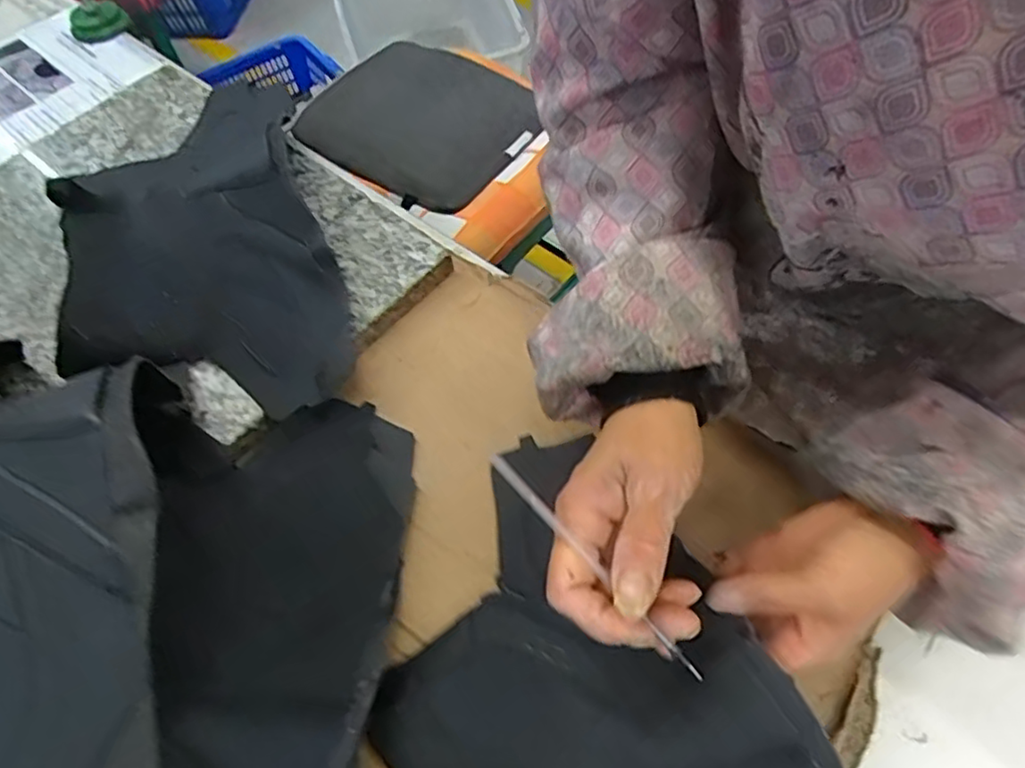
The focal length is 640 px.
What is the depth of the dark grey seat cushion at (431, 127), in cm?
90.0
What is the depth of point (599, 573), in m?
0.268
